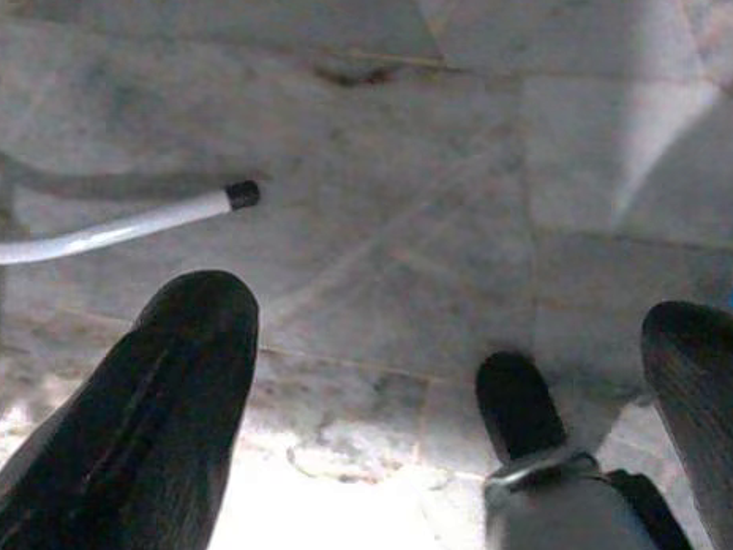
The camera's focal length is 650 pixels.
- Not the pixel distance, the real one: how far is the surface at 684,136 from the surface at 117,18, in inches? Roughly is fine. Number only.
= 24
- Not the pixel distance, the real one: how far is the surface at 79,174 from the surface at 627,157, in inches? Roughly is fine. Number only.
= 23
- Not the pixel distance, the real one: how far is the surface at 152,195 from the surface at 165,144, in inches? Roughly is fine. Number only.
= 2
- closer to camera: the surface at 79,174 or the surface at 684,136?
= surface at 684,136
